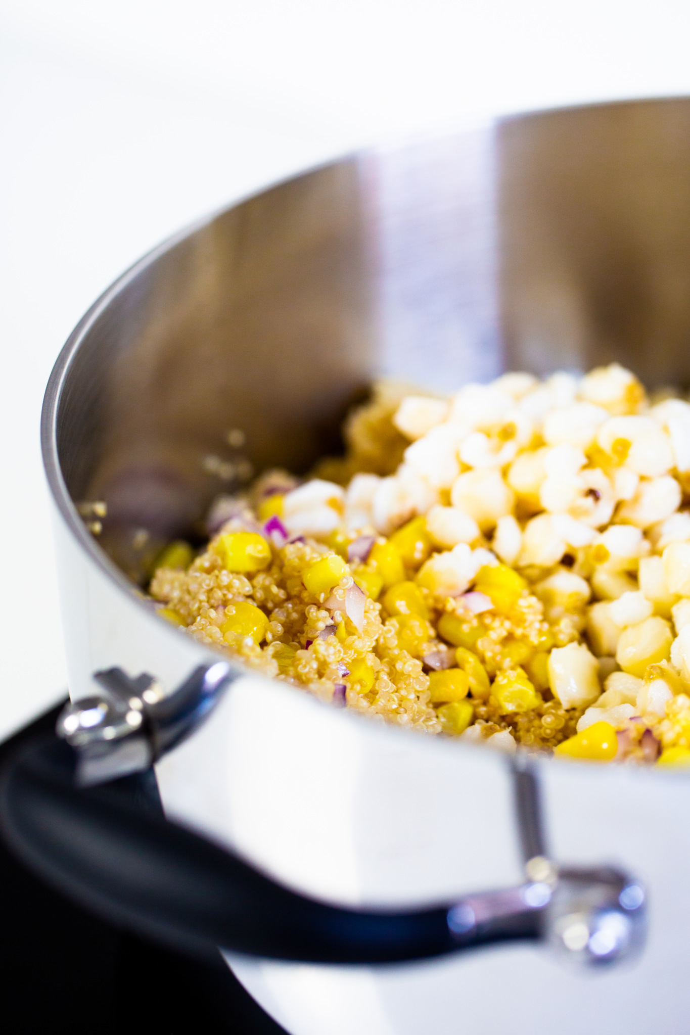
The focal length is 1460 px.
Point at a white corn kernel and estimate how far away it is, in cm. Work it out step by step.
Location: (637, 444)
Edges: (601, 425), (673, 464)
Size in pixels = √((673 − 601)² + (464 − 425)²) = 82 px
Physical size ≈ 1.6 cm
Distance = focal length × physical size ÷ size in pixels = 1460 × 1.6 ÷ 82 = 28.5 cm
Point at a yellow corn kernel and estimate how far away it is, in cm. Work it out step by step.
Location: (643, 645)
Edges: (622, 667), (668, 622)
Size in pixels = √((668 − 622)² + (667 − 622)²) = 64 px
Physical size ≈ 1.1 cm
Distance = focal length × physical size ÷ size in pixels = 1460 × 1.1 ÷ 64 = 25.1 cm
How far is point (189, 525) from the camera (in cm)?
31.9
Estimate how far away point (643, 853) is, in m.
0.186
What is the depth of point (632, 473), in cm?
28.5
